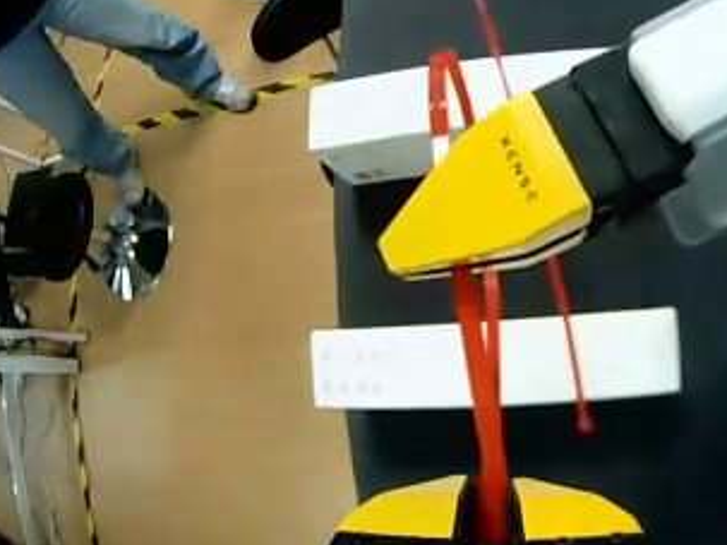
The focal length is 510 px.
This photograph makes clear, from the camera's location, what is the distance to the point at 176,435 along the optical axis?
1.52 metres

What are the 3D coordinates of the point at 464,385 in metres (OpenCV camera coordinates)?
(0.071, 0.082, 0.355)

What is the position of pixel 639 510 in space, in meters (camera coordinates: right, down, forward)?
(0.246, 0.230, 0.390)

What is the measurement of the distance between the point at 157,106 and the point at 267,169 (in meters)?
0.63

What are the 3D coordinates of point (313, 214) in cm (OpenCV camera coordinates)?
(-14.4, -15.9, 142.4)

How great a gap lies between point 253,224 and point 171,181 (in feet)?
1.32

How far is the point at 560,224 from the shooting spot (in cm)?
8.9

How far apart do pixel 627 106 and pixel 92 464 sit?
6.869 feet

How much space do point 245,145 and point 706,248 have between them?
139.6 centimetres

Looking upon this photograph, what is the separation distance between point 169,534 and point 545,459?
1.56 m

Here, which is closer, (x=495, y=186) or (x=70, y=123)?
(x=495, y=186)

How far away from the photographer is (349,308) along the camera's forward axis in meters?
0.51

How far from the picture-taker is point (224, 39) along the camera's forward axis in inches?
65.76

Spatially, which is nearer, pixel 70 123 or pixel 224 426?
pixel 70 123

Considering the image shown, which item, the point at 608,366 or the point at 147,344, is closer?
the point at 608,366

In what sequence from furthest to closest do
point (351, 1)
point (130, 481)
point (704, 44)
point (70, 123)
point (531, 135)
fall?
point (130, 481) → point (70, 123) → point (351, 1) → point (531, 135) → point (704, 44)

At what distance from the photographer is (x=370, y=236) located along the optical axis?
1.689 ft

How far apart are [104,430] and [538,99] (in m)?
1.96

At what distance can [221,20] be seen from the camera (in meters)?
1.70

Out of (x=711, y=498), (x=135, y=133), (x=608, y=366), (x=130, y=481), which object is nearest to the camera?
(x=608, y=366)

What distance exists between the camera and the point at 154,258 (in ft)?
5.27

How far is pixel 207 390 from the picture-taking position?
1484 millimetres

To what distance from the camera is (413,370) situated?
1.214 feet
